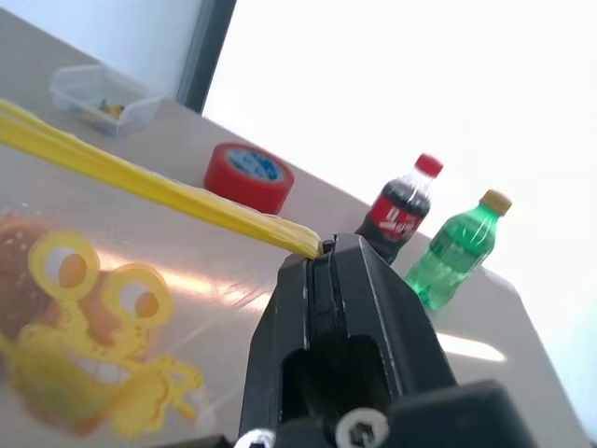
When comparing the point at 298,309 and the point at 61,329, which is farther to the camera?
the point at 61,329

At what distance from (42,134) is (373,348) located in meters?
0.086

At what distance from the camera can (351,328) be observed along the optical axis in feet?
0.208

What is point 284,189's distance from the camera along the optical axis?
47.8 cm

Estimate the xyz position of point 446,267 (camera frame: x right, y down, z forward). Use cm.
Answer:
(18.8, 5.5, 45.3)

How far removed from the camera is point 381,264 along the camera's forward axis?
0.076 metres

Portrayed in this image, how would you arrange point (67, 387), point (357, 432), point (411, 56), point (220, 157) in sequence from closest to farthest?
point (357, 432), point (67, 387), point (220, 157), point (411, 56)

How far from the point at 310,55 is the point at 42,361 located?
0.767 m

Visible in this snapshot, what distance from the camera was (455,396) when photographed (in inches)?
1.97

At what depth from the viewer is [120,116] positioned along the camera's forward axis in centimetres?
47.8

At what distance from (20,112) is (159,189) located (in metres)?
0.038

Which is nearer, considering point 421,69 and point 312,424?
point 312,424

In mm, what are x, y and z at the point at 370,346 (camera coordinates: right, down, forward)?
(13, 21, 62)

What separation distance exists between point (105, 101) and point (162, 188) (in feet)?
1.756

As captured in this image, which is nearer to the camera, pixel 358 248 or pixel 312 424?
pixel 312 424

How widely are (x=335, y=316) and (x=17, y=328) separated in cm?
21.6

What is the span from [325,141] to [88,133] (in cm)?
52.1

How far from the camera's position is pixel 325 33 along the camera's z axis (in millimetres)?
775

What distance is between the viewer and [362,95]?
79.2cm

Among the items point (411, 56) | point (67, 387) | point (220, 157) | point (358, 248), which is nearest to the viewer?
point (358, 248)

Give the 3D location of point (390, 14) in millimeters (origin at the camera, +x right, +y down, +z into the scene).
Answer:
(190, -413, 720)

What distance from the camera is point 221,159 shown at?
0.470m

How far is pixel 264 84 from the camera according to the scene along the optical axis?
858 mm
